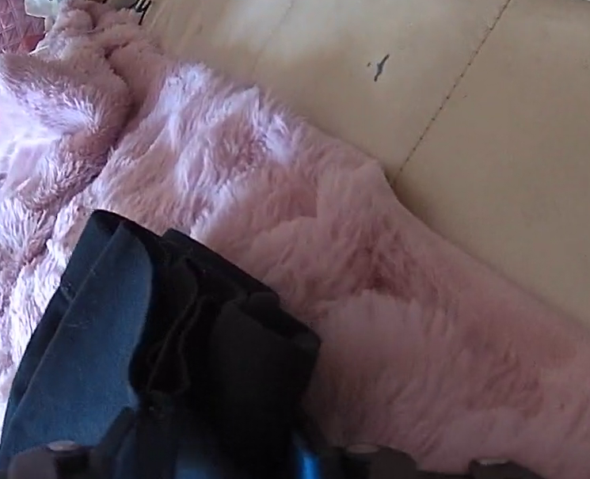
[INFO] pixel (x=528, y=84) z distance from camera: 215 mm
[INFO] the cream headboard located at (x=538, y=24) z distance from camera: 221 mm
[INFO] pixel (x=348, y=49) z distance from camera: 327 mm
